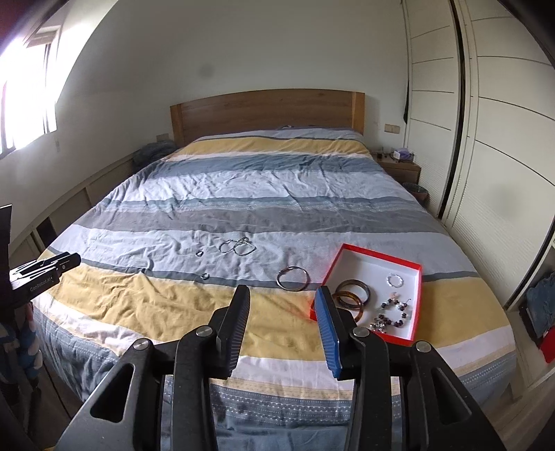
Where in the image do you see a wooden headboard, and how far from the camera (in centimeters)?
[267,111], 167.2 centimeters

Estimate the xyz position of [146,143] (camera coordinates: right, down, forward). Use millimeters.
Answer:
(-1510, -1024, 1849)

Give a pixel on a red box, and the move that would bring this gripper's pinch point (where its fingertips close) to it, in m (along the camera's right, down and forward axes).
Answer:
(415, 269), offset (0.307, 0.041, 0.297)

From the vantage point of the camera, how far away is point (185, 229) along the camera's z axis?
0.637 meters

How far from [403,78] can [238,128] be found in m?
1.698

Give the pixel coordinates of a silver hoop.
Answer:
(395, 280)

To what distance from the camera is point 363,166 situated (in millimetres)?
1145

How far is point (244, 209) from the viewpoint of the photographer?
0.742 meters

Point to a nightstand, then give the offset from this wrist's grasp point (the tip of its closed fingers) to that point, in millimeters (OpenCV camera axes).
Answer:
(399, 167), offset (1001, -629, 1444)

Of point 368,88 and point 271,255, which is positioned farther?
point 368,88

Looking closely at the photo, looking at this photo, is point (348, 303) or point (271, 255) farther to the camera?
point (271, 255)

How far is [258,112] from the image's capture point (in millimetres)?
1678

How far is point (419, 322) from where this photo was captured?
0.338 metres

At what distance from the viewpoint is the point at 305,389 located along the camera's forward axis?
263mm

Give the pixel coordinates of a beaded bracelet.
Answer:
[394,311]

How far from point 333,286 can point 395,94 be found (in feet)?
6.780

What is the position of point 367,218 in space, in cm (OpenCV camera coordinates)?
(28.0, -5.7, 66.3)

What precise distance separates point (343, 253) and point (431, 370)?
0.467m

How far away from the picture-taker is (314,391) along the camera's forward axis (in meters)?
0.258

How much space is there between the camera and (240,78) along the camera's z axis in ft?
5.027

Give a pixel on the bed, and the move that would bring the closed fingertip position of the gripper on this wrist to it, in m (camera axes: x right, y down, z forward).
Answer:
[264, 194], offset (-0.075, -0.200, 0.705)

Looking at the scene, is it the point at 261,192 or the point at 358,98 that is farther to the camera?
the point at 358,98

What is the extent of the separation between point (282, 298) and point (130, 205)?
87.6 cm
